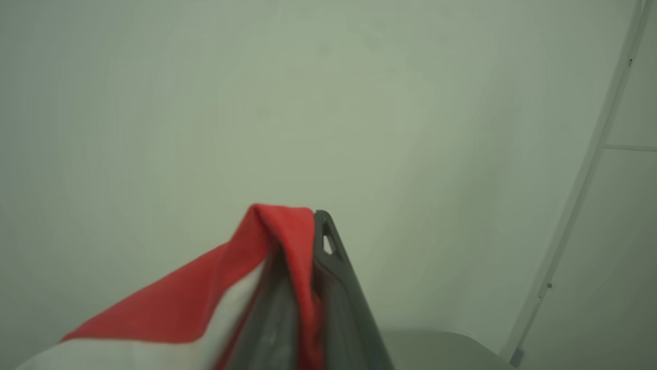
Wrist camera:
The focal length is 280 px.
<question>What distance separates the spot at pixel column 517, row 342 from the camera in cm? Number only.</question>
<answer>94.4</answer>
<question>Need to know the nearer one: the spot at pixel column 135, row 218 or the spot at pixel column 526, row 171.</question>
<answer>spot at pixel column 135, row 218</answer>
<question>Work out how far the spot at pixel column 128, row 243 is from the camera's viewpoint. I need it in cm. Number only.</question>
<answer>51.6</answer>
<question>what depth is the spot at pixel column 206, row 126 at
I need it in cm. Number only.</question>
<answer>53.6</answer>
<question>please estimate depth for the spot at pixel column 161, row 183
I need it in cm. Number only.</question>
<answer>52.2</answer>
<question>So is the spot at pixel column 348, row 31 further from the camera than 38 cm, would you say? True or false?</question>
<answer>True</answer>
